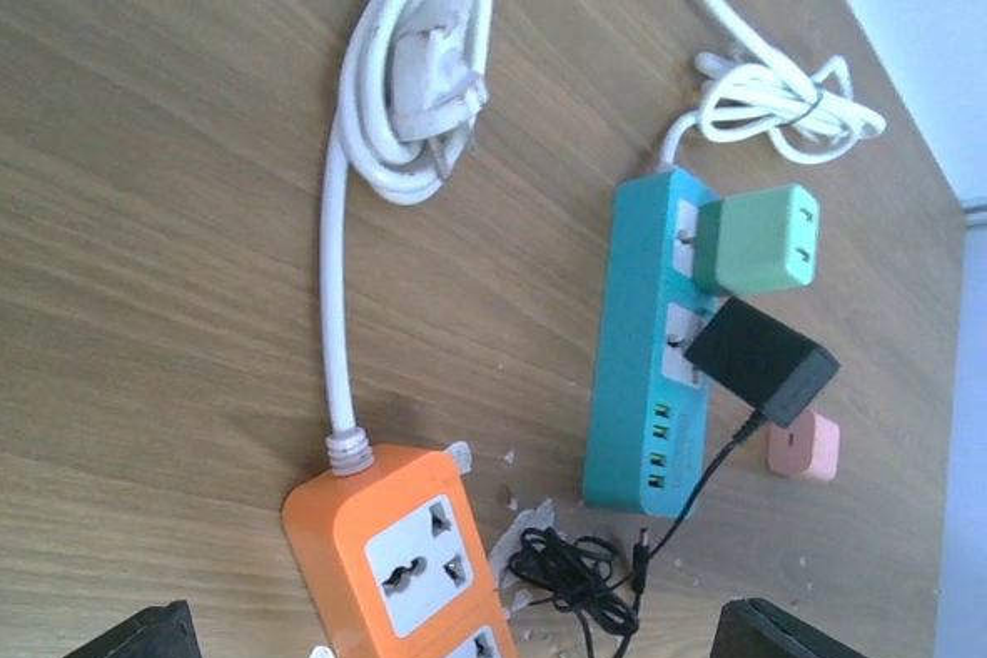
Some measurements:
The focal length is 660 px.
Q: If the image is given a quarter turn clockwise, would the orange power strip at [383, 538] end up below or above the plug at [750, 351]? Answer in JSON.
A: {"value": "above"}
Q: From the camera's angle, does the orange power strip at [383, 538] head right if it's pushed away from the green adapter? Answer in JSON.
A: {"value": "no"}
Q: Considering only the teal power strip at [650, 396] and the orange power strip at [383, 538], is the orange power strip at [383, 538] in the background or the foreground? Answer in JSON.
A: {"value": "the foreground"}
Q: From the wrist camera's view, if the gripper slides left, is it moving toward or away from the green adapter? Answer in JSON.
A: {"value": "away from"}
